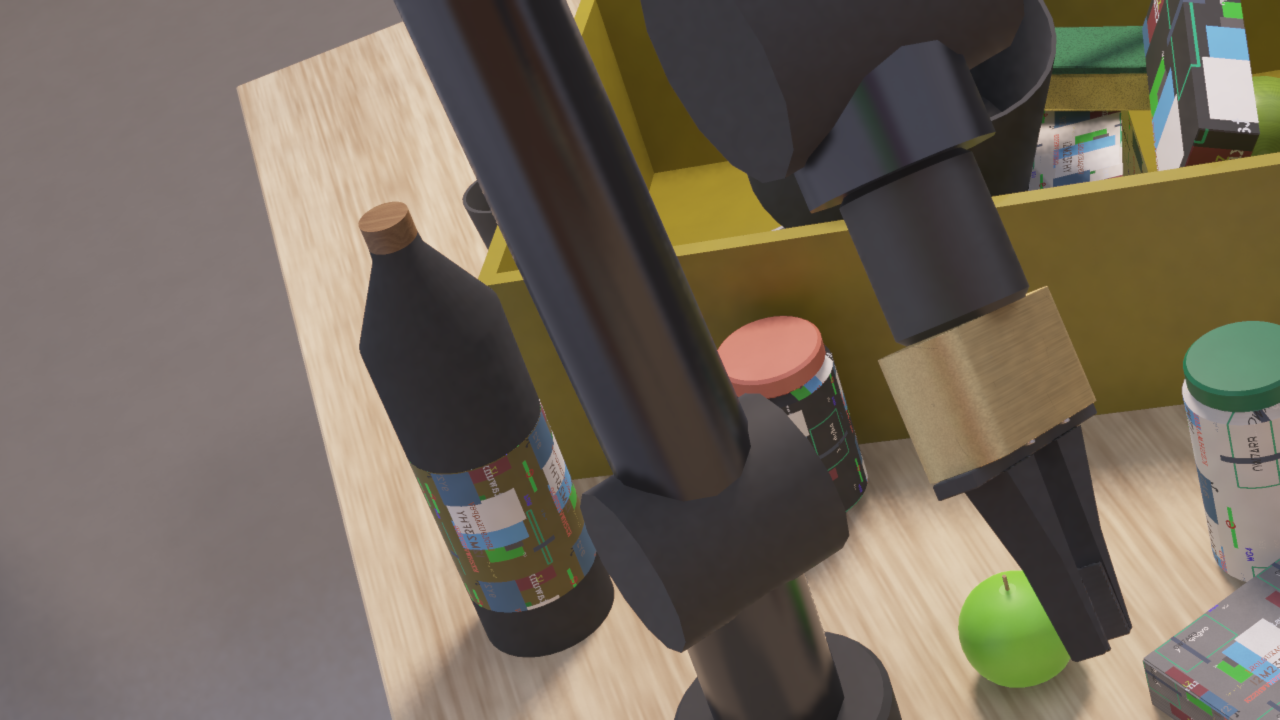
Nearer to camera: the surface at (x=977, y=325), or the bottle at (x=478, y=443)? surface at (x=977, y=325)
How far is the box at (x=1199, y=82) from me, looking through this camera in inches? 52.7
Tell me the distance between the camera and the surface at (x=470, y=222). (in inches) 73.2
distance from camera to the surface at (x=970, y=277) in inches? 31.1
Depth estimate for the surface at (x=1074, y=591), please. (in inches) 31.3
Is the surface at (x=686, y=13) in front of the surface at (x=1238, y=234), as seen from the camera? yes
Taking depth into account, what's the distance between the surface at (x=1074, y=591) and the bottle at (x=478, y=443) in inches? 22.1
